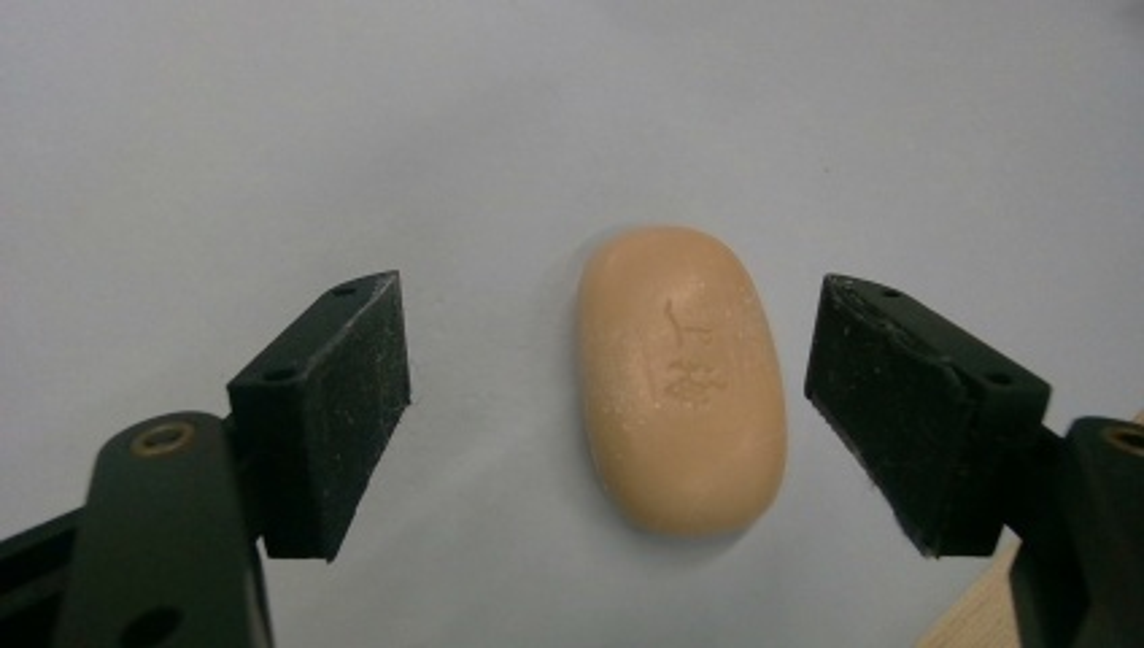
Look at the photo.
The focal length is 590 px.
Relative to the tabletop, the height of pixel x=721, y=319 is 0.027 metres.
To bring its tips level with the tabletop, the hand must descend 0.079 metres.
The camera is 0.177 metres above the tabletop.
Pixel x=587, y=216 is 0.000 metres above the tabletop.
